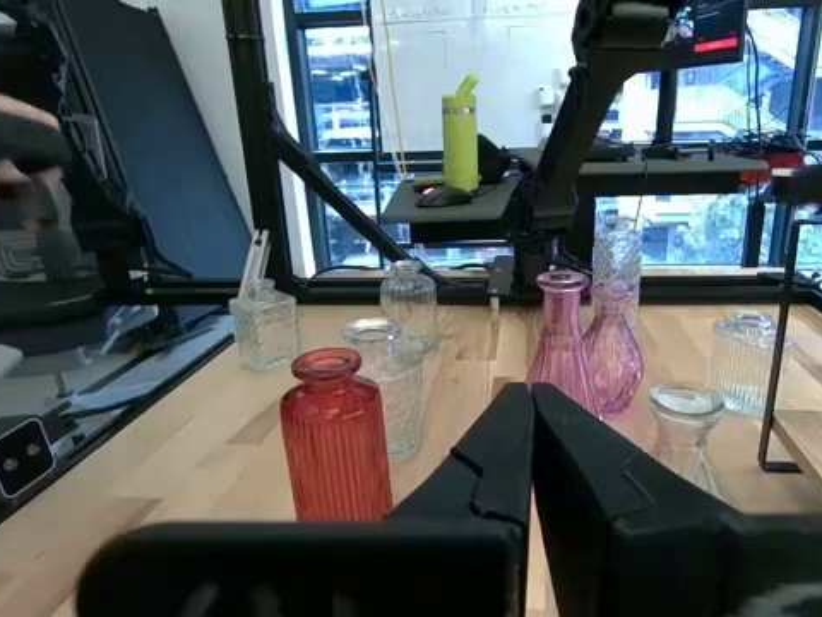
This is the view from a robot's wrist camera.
### If you extend the line from the ribbed pink vase located at (x=559, y=367) through the red vase located at (x=329, y=408) beyond the red vase located at (x=329, y=408), does it keep heading right or left horizontally?
left

### After mirroring the image horizontally, which of the two has the larger x coordinate, the red vase located at (x=329, y=408) or the ribbed pink vase located at (x=559, y=367)?
the red vase

